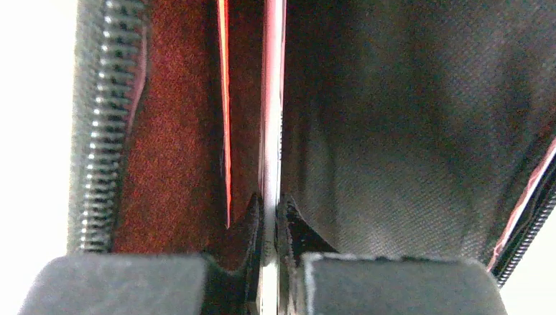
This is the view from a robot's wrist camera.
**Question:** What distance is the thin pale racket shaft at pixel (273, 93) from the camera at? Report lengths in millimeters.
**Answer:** 115

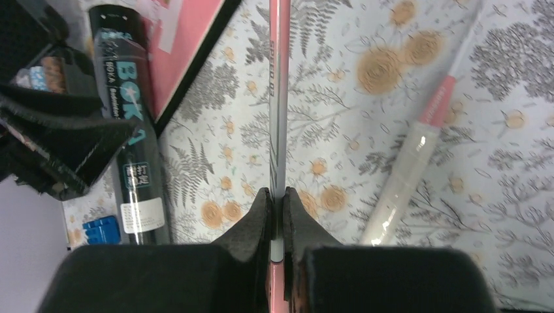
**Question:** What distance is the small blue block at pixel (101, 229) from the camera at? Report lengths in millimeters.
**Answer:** 517

